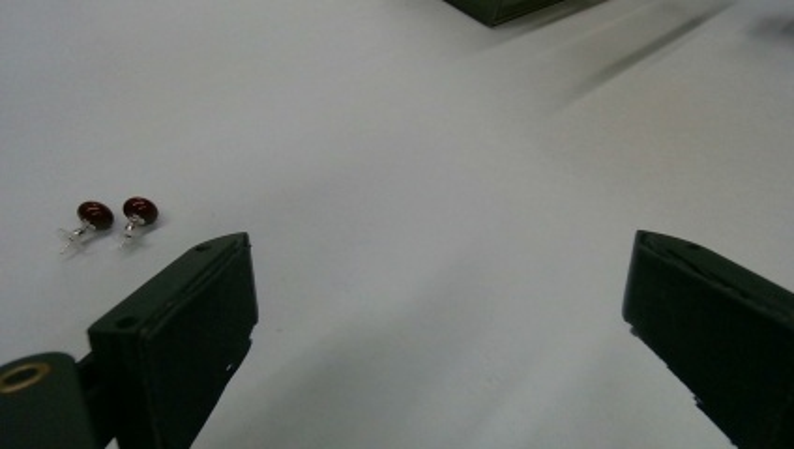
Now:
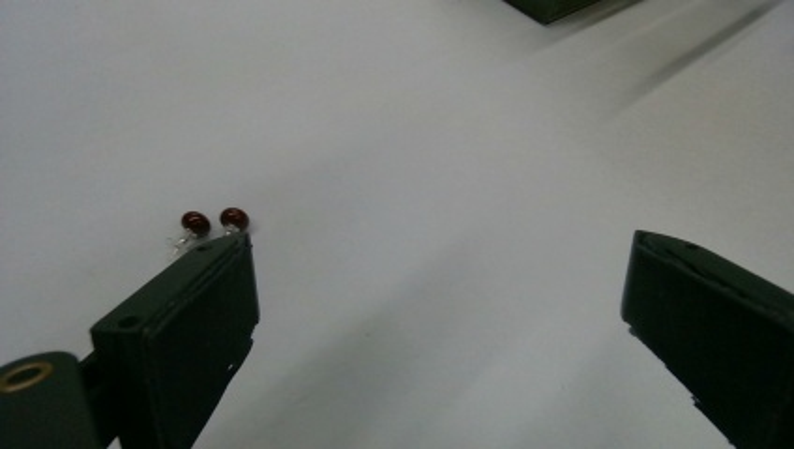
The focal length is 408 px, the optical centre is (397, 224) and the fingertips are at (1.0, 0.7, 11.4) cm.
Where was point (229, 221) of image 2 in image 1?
[133, 212]
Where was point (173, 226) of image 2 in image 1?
[72, 217]
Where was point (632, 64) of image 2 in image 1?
[575, 65]
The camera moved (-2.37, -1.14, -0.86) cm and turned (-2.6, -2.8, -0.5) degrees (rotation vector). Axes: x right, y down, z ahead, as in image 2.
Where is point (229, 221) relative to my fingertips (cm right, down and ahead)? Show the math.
Same point in image 1: (133, 212)
Lens distortion: small
Without the rotation = (133, 212) rotated by (2.6, 2.8, 0.5) degrees = (160, 192)
Shift in x = 160 - 229 = -69 px
Pixels from centre = 160 - 397 = -237 px
Depth = (focal length · move right - pixels from centre · move ahead) / shift = (408 · (-2.37) - (-237) · (-0.86)) / (-69) = (-966.96 - 203.82) / (-69) = -1170.78 / (-69) = 17.0 cm
Right of the camera = (x - centre x) · depth / focal length = (229 - 397) · 17.0 / 408 = -7.0 cm
Down from the camera = (y - centre y) · depth / focal length = (221 - 224) · 17.0 / 408 = -0.1 cm
From the fingertips = (right, down, depth) - fingertips = (-7.0, -0.1, 17.0) - (1.0, 0.7, 11.4) = (-8.0, -0.8, 5.6) cm
Between the fingers? no
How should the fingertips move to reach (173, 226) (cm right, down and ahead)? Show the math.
Same point in image 1: (72, 217)
Lens distortion: small
Without the rotation = (72, 217) rotated by (2.6, 2.8, 0.5) degrees = (103, 196)
Shift in x = 103 - 173 = -70 px
Pixels from centre = 103 - 397 = -294 px
Depth = (focal length · move right - pixels from centre · move ahead) / shift = (408 · (-2.37) - (-294) · (-0.86)) / (-70) = (-966.96 - 252.84) / (-70) = -1219.8 / (-70) = 17.4 cm
Right of the camera = (x - centre x) · depth / focal length = (173 - 397) · 17.4 / 408 = -9.6 cm
Down from the camera = (y - centre y) · depth / focal length = (226 - 224) · 17.4 / 408 = 0.1 cm
From the fingertips = (right, down, depth) - fingertips = (-9.6, 0.1, 17.4) - (1.0, 0.7, 11.4) = (-10.6, -0.6, 6.0) cm
Between the fingers? no
